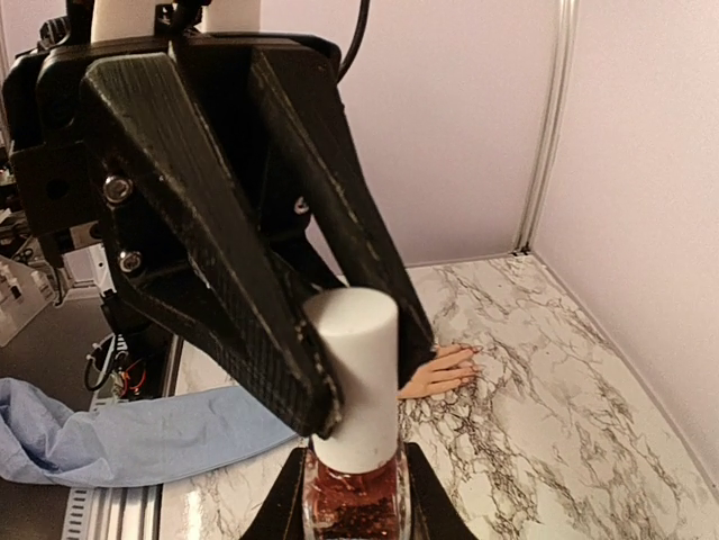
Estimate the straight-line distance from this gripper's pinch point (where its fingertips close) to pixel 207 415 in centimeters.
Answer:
39.0

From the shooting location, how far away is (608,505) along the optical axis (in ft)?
1.104

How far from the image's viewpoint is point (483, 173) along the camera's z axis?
0.740m

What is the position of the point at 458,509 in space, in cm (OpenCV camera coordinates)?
(12.2, 26.9, 36.3)

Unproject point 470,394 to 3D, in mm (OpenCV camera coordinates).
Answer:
(167, 175, 499)

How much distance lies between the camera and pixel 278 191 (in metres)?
0.097

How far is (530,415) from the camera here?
462mm

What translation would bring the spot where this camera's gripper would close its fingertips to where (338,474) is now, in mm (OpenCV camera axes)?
(-3, -12, -27)

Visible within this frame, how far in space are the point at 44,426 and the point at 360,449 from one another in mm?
511

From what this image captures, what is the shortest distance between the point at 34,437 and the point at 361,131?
691mm

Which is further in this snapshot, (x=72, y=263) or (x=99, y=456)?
(x=72, y=263)

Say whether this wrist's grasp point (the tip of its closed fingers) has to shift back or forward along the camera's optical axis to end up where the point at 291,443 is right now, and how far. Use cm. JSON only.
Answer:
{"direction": "forward", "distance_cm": 34.3}

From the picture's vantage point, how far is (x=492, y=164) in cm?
73.3

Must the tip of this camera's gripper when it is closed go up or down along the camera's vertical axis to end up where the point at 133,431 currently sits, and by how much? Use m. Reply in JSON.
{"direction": "down", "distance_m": 0.134}

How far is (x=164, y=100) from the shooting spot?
0.061 metres

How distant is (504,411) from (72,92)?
543 millimetres

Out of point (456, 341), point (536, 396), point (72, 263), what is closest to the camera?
point (536, 396)

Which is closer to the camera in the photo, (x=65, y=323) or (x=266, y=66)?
(x=266, y=66)

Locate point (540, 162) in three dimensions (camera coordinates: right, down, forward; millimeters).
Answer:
(403, -220, 728)

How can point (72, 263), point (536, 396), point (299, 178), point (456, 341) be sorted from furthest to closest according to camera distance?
1. point (72, 263)
2. point (456, 341)
3. point (536, 396)
4. point (299, 178)

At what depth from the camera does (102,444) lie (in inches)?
13.51

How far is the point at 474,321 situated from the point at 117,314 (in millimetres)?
544

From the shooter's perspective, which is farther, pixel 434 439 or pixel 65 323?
pixel 65 323

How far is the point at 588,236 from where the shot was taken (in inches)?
25.19

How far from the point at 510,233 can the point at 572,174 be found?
21.3 cm

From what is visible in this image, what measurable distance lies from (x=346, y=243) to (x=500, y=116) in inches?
29.03

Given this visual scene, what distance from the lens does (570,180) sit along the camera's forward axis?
67.2cm
